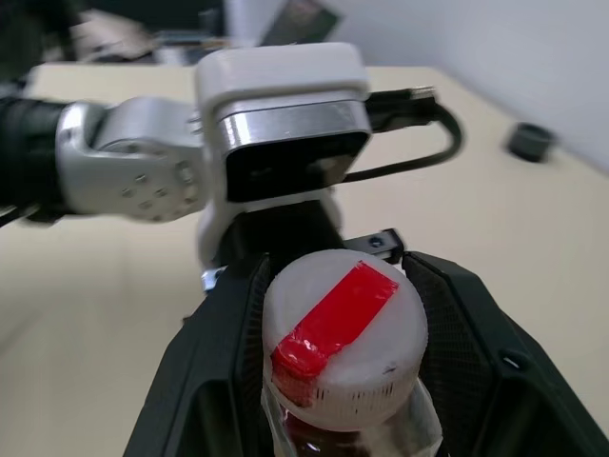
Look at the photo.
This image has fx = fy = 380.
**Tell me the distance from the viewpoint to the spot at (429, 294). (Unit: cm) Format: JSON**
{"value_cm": 8.7}

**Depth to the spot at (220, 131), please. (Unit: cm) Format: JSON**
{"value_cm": 10.0}

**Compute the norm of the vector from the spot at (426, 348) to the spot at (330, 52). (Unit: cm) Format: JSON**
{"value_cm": 8.0}

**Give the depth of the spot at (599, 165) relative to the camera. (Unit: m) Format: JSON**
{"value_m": 0.564}

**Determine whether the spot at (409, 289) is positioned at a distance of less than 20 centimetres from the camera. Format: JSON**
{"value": true}

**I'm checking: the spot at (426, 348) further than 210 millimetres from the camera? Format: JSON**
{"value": false}

